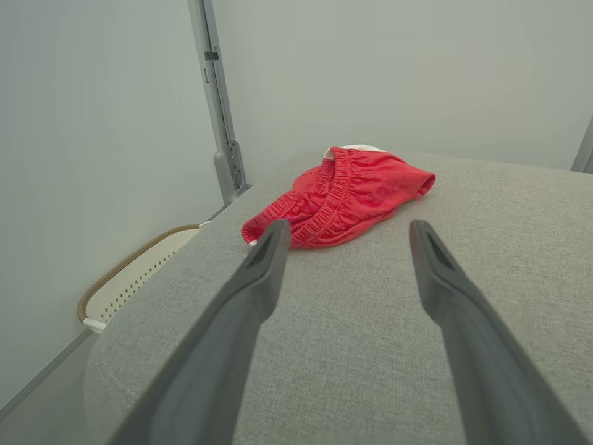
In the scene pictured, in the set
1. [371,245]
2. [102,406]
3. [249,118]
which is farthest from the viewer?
[249,118]

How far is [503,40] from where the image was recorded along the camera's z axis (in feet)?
1.940

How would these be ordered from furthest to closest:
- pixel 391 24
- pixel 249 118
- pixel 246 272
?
1. pixel 249 118
2. pixel 391 24
3. pixel 246 272

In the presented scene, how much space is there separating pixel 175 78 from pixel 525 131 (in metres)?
0.842

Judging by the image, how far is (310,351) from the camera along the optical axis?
23.0 centimetres

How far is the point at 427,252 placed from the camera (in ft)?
0.282

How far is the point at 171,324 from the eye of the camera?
26.9 centimetres

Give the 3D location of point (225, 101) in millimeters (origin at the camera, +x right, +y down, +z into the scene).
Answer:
(-212, -369, 934)

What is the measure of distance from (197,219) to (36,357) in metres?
0.433

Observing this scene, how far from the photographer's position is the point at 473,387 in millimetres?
58

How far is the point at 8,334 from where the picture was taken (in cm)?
49.1

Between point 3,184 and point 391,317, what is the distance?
54.8cm

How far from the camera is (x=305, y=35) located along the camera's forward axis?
0.754 meters

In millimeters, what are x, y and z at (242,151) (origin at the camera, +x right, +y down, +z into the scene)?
(-175, -237, 1021)

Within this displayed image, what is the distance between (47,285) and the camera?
53.4 centimetres

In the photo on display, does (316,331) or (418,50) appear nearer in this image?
(316,331)

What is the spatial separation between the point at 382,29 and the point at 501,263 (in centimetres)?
65.1

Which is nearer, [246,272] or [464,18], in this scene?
[246,272]

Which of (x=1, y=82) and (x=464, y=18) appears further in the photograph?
(x=464, y=18)

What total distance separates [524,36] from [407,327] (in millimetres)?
721

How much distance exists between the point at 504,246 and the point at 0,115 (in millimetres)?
653

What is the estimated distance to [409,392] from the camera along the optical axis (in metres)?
0.197

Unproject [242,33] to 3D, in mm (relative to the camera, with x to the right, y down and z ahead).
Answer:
(-145, -512, 814)
